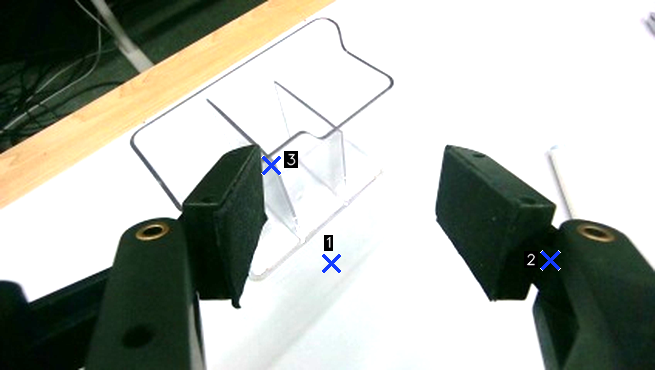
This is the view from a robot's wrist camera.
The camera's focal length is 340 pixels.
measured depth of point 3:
15.5cm
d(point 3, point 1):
9.7cm
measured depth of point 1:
22.4cm
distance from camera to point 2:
7.2cm
